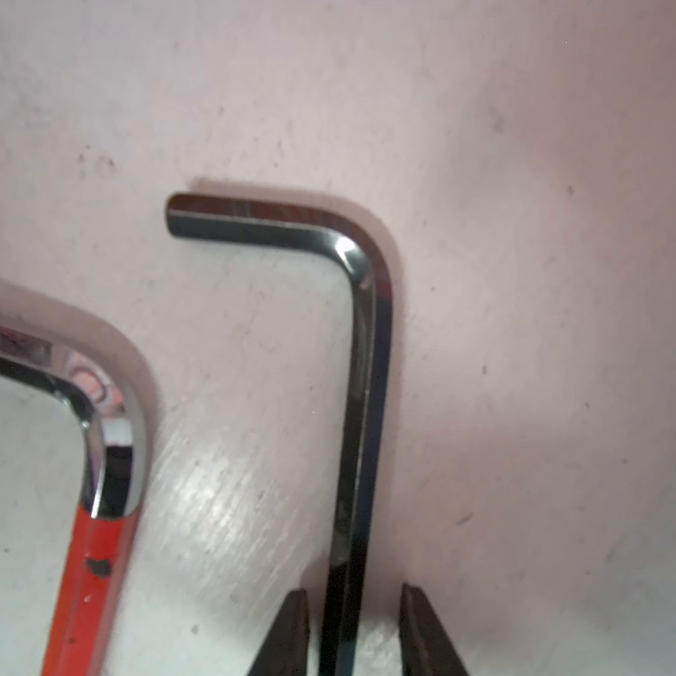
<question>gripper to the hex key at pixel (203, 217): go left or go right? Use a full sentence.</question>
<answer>Aligning the TCP with the hex key at pixel (203, 217) requires a shift to the left.</answer>
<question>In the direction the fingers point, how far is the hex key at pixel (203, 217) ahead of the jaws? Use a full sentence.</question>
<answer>Moving straight along its axis, the tool tip reaches the level of the hex key at pixel (203, 217) after 1.0 inches.</answer>
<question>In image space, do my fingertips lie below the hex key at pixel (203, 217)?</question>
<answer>Yes.</answer>
